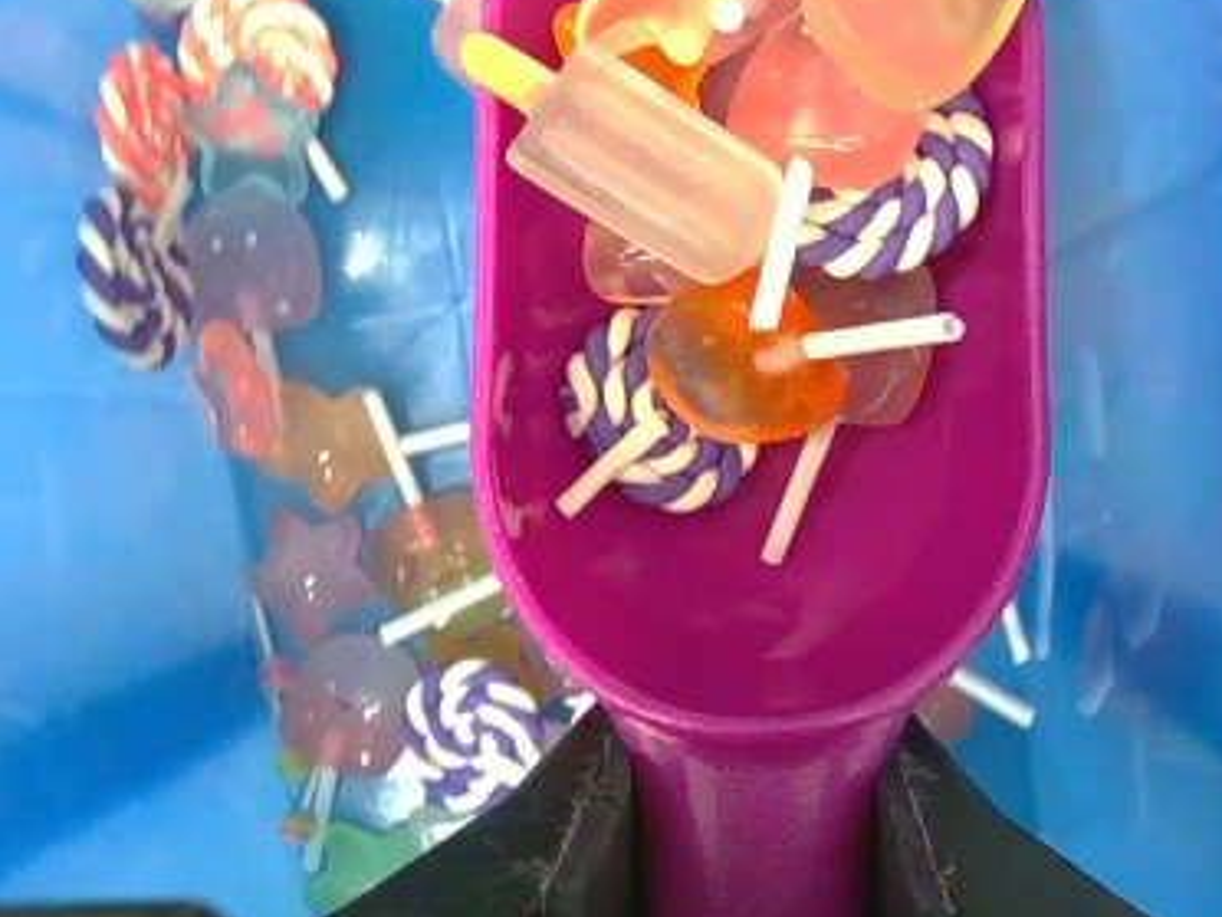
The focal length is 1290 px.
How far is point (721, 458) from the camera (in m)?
0.137
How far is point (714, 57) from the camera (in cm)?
12.8
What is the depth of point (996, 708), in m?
0.220
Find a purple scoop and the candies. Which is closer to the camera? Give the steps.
Purple scoop: pixel (753, 616), depth ≈ 13.2 cm
Candies: pixel (257, 221), depth ≈ 19.8 cm
Comparison: 13.2 < 19.8
Answer: purple scoop
